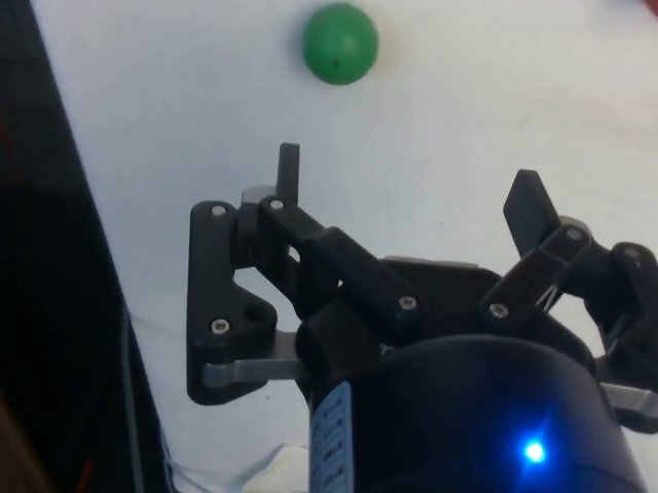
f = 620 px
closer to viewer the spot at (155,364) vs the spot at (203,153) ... the spot at (203,153)
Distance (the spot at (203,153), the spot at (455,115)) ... 17.5 centimetres
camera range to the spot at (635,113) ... 39.3 centimetres
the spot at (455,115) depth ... 40.3 centimetres
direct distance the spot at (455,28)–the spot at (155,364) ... 42.5 centimetres
